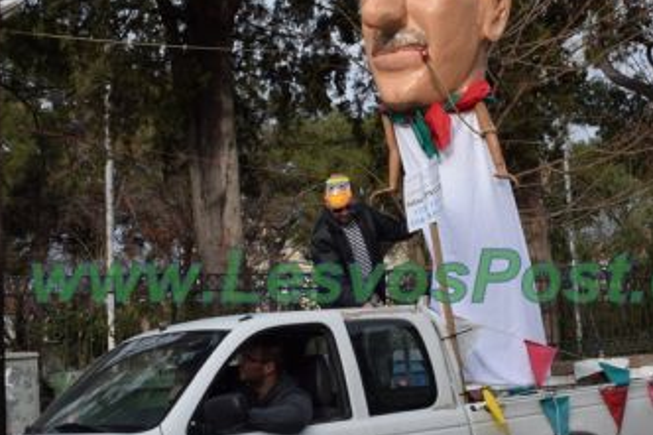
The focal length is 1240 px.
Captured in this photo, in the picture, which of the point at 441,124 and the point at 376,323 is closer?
the point at 376,323

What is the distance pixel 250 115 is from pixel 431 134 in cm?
914

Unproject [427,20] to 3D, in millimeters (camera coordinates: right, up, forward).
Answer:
(835, 1625, 10171)

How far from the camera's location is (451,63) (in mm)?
10231

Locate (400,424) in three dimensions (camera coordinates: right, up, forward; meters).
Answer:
(0.38, -1.05, 6.37)

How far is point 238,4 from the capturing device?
16521 mm

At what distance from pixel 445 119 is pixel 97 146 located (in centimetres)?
817

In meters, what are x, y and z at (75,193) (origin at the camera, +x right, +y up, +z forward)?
(-6.14, 0.59, 31.04)

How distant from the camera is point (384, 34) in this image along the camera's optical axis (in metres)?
10.4

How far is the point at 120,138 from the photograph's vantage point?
16.6 metres

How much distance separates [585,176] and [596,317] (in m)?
3.31

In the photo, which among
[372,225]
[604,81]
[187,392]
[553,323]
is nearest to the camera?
[187,392]

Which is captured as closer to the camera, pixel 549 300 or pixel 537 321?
pixel 537 321

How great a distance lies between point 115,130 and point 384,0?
6.68 metres

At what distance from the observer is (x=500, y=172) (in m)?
10.0

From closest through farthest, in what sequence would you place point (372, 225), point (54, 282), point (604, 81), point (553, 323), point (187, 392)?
point (187, 392), point (372, 225), point (54, 282), point (553, 323), point (604, 81)

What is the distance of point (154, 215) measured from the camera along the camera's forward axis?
3139 centimetres

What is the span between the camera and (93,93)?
15068 millimetres

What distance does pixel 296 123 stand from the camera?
18.8 meters

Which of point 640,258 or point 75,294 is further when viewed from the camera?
point 640,258

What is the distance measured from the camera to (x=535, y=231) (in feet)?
51.3

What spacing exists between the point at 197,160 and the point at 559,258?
5.21 m

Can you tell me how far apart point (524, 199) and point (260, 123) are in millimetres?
5204
